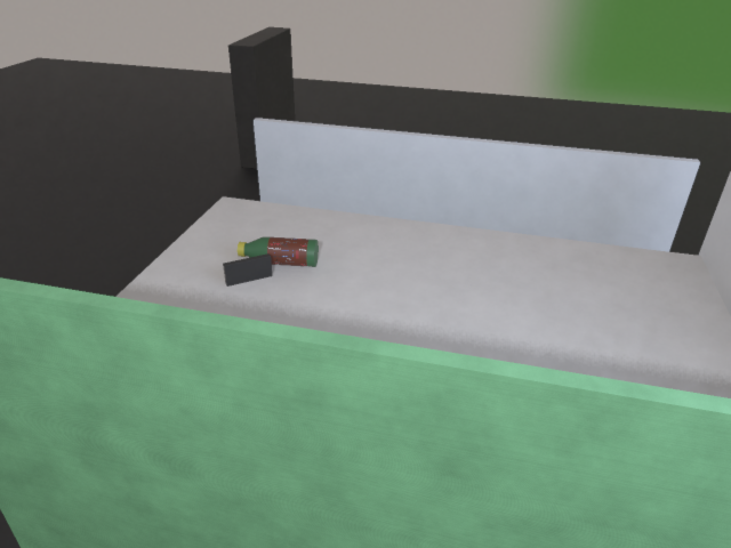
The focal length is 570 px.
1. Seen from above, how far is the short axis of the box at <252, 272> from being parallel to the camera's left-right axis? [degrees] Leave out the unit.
64
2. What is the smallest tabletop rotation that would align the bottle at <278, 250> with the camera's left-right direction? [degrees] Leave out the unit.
5
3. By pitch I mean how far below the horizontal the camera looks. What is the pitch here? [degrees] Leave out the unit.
33
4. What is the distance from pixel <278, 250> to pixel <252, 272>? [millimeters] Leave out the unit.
66
